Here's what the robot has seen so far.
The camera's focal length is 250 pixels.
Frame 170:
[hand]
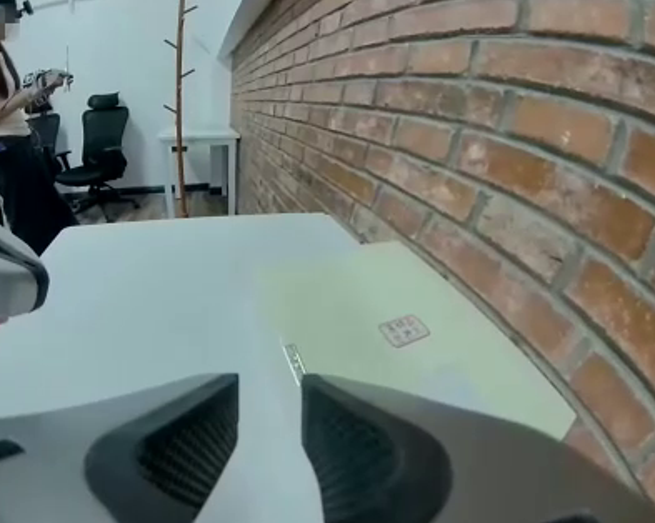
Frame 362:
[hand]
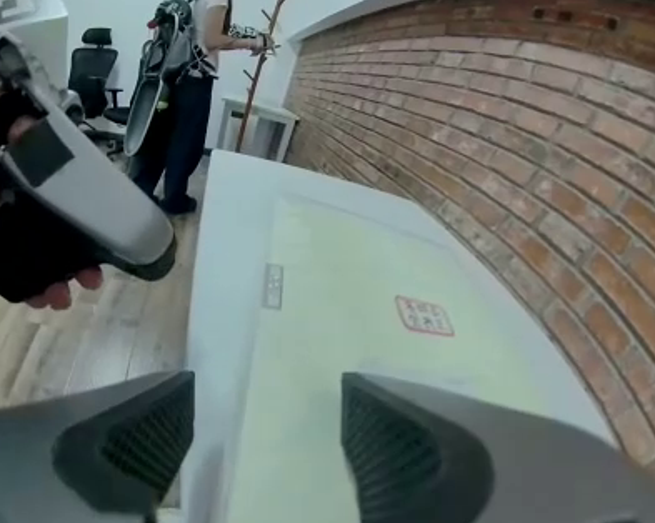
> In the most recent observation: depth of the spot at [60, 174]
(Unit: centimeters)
5
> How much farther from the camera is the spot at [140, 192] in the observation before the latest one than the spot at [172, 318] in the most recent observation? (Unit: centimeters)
126
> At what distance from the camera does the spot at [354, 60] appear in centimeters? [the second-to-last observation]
45
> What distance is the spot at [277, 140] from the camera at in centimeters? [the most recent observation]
201
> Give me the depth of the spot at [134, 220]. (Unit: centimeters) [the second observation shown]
8
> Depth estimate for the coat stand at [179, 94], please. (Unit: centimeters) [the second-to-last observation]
114
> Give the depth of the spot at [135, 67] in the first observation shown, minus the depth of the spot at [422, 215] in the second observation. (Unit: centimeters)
84
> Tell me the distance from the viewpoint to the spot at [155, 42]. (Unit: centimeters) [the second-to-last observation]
151
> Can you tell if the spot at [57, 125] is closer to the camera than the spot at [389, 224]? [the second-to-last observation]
No.
